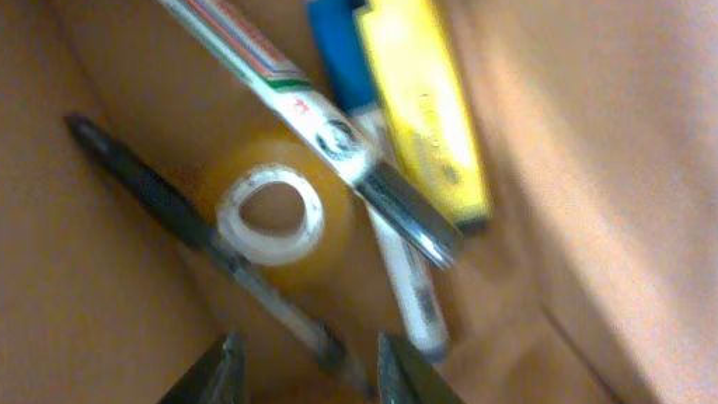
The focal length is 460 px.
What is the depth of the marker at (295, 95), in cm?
15.0
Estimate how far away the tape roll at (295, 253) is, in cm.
17.7
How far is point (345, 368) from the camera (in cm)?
18.5
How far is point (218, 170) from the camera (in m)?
0.169
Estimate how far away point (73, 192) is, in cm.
13.5
